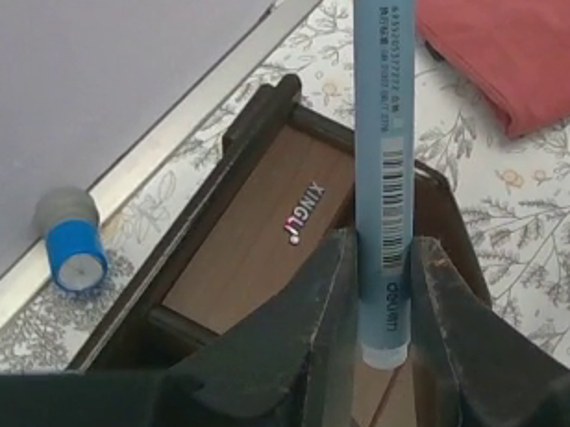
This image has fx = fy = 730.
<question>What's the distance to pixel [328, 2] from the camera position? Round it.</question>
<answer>52 centimetres.</answer>
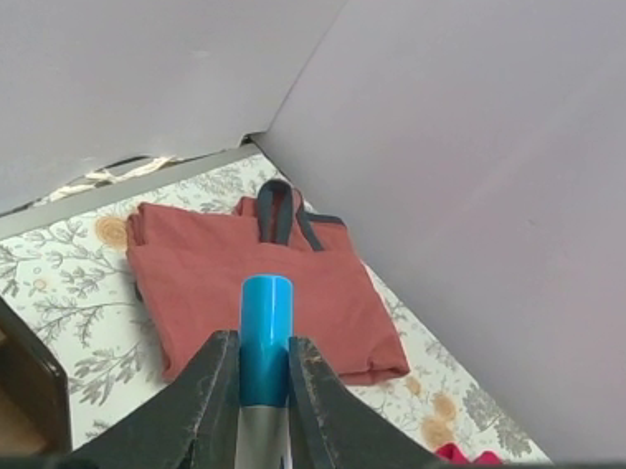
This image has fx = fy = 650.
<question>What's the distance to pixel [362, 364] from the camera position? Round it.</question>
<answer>59 centimetres.</answer>
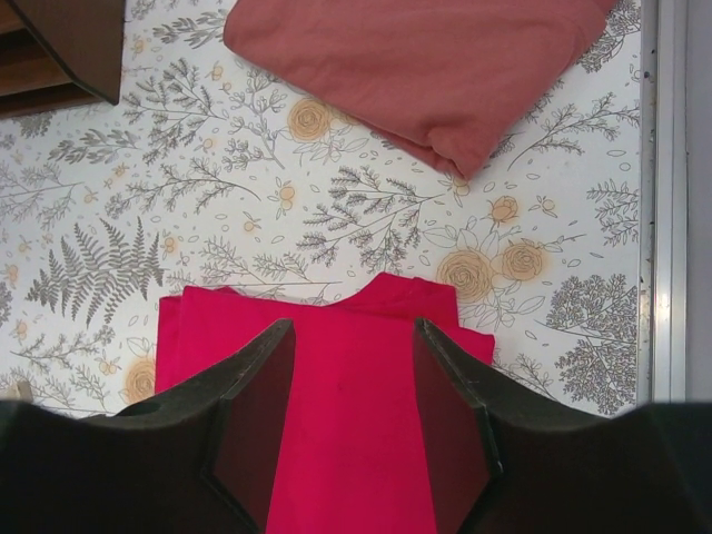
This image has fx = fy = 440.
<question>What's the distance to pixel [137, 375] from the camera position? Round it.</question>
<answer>37 centimetres.</answer>
